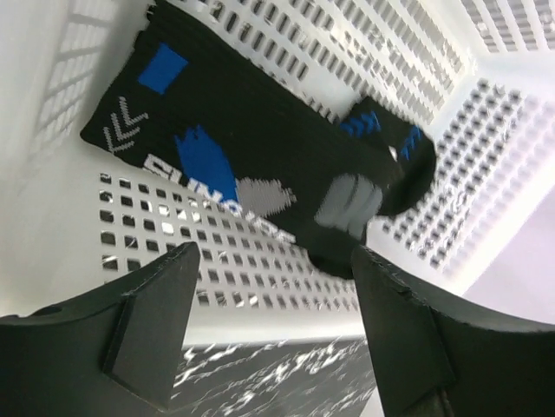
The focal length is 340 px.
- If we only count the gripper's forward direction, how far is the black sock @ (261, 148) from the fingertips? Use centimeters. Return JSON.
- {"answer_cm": 6.9}
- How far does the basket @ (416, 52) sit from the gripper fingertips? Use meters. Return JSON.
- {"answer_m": 0.218}
